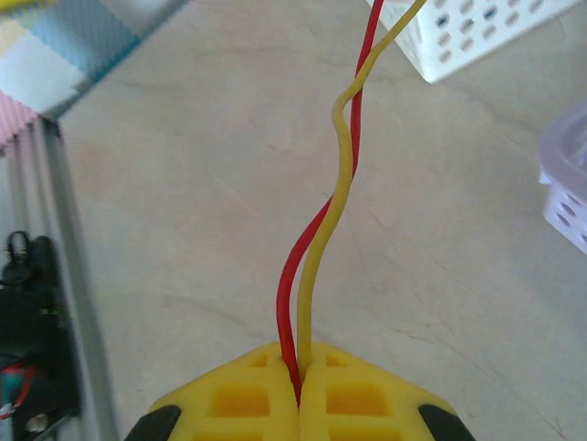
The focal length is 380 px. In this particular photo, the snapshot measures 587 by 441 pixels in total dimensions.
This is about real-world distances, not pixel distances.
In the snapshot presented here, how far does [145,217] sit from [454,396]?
0.958 feet

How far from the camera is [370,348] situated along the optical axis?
0.750ft

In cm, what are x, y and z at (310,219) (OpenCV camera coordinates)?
(1.3, -0.1, 27.9)

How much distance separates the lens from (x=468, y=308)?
0.702ft

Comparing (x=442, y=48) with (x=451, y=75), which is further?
(x=451, y=75)

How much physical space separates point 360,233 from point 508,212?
91 mm

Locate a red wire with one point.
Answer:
(283,299)

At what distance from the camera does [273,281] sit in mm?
274

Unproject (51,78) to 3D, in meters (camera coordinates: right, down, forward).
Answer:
(-0.323, -0.189, 0.496)

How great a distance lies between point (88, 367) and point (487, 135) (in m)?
0.363

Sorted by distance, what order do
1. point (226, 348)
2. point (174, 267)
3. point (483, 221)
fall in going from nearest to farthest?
point (483, 221), point (226, 348), point (174, 267)

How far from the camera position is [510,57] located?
0.257 m

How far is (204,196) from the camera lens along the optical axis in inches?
13.06

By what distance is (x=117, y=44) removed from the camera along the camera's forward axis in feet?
1.655

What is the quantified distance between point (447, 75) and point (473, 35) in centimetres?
3.4

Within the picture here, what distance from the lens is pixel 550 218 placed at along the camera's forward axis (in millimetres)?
201

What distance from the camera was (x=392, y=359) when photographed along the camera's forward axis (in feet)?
0.726

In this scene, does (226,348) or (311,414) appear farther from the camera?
(226,348)

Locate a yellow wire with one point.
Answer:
[348,165]
